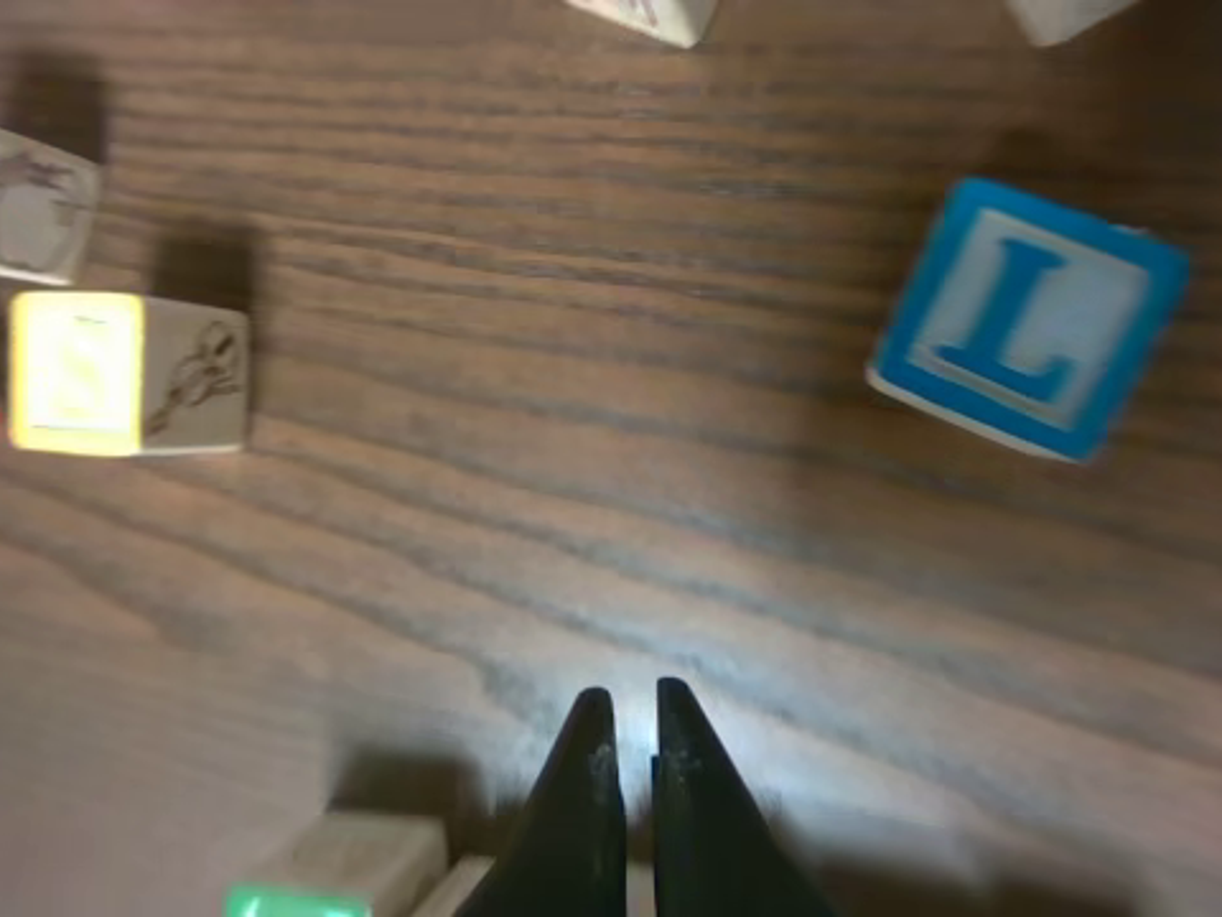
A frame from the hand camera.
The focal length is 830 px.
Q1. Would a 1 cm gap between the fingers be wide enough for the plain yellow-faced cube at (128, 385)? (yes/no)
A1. No

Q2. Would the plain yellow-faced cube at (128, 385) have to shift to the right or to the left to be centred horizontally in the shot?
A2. Right

